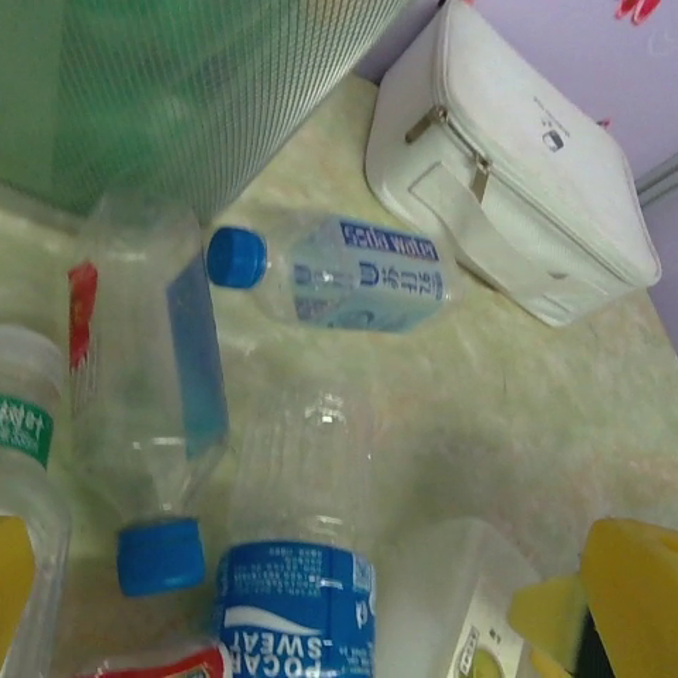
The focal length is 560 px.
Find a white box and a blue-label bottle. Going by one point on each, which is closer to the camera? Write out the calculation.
White box: at (512, 182), depth ~ 39.5 cm
Blue-label bottle: at (297, 565), depth ~ 20.0 cm
Comparison: 20.0 < 39.5
Closer: blue-label bottle
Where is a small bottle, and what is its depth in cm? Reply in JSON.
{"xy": [341, 276], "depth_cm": 29.4}
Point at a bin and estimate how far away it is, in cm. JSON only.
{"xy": [130, 99], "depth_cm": 20.8}
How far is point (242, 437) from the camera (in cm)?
27.9
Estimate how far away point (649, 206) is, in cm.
78.2
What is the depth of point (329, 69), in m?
0.234
